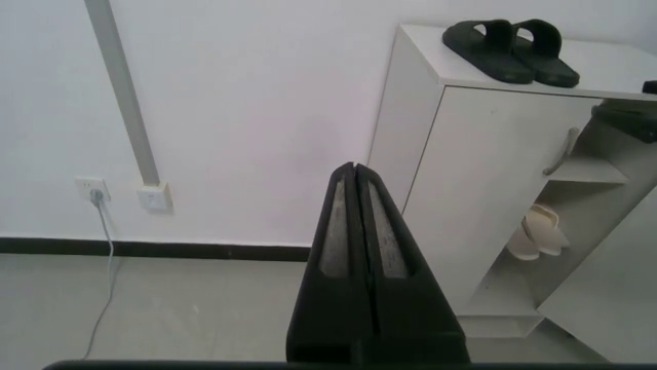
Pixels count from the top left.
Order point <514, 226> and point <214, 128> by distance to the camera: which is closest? point <514, 226>
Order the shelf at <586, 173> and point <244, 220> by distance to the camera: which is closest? the shelf at <586, 173>
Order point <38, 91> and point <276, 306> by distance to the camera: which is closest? point <38, 91>
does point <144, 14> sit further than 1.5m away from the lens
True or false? false
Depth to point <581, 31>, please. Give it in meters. 0.800m
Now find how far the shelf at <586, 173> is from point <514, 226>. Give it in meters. 0.226m
